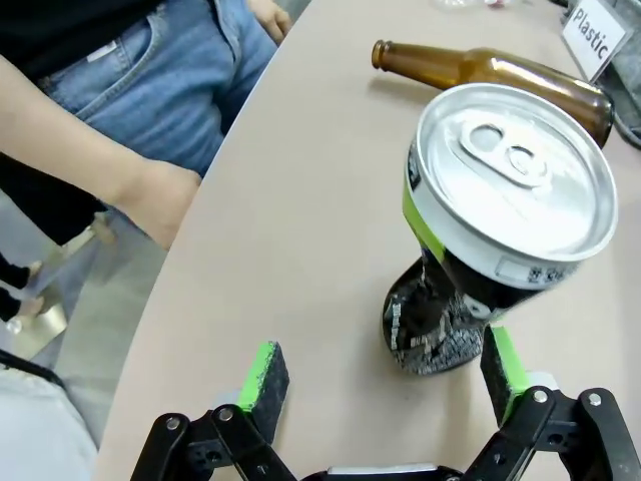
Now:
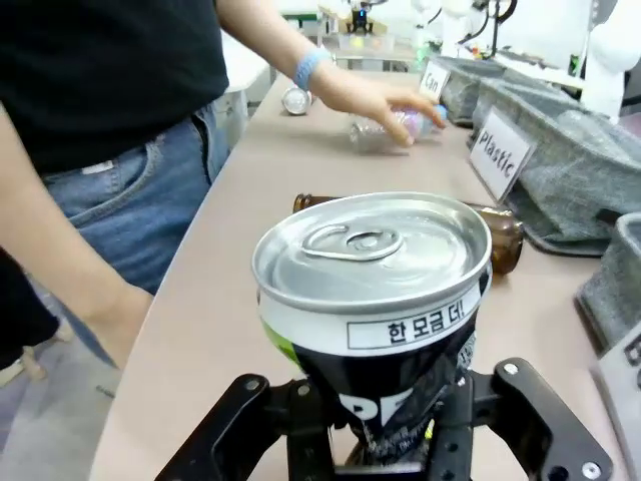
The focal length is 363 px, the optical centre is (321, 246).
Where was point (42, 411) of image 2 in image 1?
[110, 275]
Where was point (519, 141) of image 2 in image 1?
[615, 25]
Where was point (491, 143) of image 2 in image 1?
[585, 22]
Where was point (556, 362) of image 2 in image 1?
[630, 262]
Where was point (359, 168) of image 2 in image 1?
[444, 25]
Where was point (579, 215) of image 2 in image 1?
out of view
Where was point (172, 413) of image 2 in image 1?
[229, 258]
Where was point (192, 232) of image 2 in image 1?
[263, 79]
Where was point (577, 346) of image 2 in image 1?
out of view
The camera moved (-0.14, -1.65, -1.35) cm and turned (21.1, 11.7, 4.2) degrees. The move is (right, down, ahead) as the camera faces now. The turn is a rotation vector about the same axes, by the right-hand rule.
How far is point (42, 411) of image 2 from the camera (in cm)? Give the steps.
Same point in image 1: (110, 275)
Lens distortion: too large to triangulate
Depth: about 95.9 cm
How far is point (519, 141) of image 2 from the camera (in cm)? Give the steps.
Same point in image 1: (615, 25)
Lens distortion: too large to triangulate
Depth: about 34.3 cm
